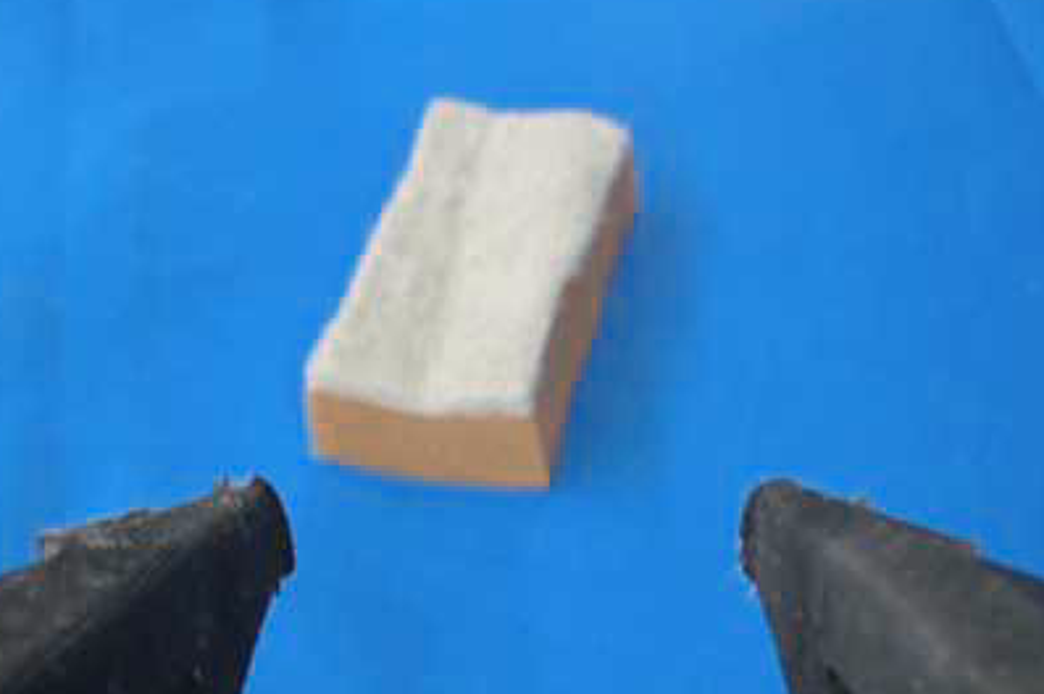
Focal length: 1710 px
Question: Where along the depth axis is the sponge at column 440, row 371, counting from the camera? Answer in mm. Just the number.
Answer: 400

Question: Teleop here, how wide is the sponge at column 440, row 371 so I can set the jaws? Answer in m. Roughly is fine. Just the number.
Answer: 0.06

